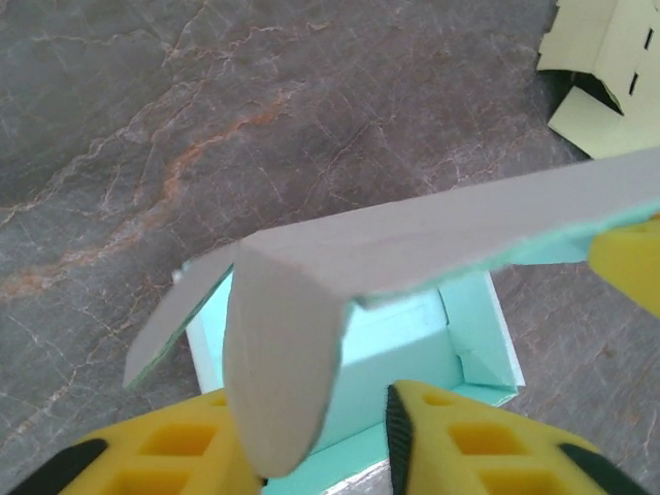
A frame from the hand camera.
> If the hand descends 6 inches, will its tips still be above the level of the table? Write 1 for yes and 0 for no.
0
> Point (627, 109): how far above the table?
1.1 inches
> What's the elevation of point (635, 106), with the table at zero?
1.1 inches
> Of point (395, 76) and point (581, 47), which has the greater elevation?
Point (581, 47)
